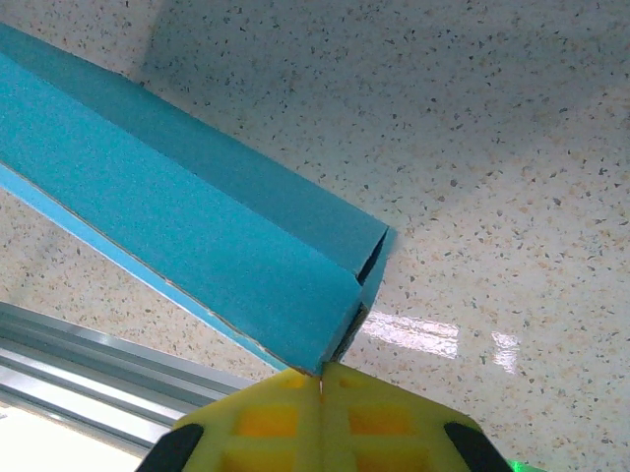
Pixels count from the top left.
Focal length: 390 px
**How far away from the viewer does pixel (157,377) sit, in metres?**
0.295 m

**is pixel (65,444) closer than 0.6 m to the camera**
Yes

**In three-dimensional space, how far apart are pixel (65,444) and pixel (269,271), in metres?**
0.371 m

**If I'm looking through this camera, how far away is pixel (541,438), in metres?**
0.215 m

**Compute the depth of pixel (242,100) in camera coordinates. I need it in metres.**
0.230 m

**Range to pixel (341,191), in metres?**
0.223 m

